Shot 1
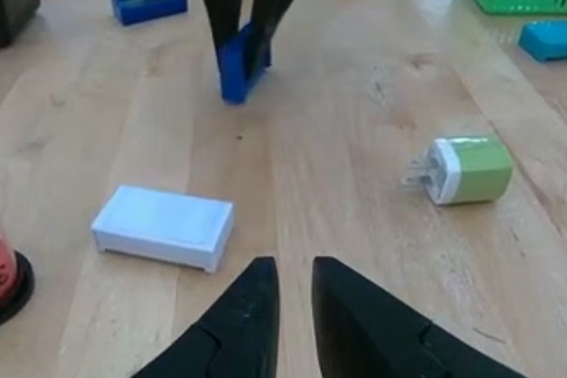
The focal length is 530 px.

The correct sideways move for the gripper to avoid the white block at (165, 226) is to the right.
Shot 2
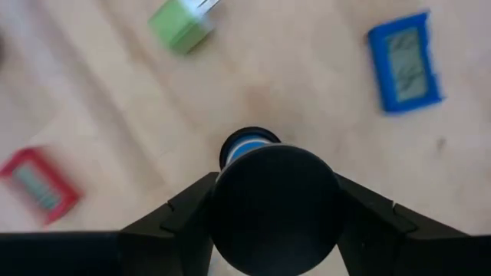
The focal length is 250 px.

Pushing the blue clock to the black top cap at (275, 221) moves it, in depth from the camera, closer
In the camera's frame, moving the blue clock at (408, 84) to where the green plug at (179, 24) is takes 0.158 m to the left, 0.039 m up and 0.006 m back.
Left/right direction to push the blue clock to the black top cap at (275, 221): left.
